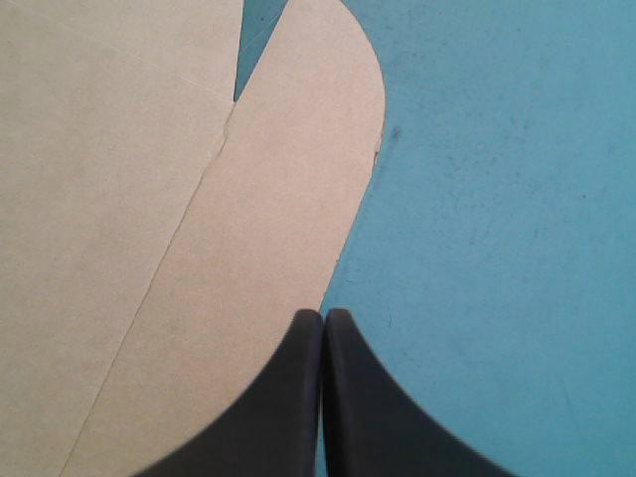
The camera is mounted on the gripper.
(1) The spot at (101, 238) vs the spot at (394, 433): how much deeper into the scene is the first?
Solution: 8.8 inches
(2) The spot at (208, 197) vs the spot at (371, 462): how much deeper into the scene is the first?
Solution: 9.6 inches
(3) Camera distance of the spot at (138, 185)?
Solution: 11.9 inches
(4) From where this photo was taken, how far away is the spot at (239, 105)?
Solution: 12.5 inches
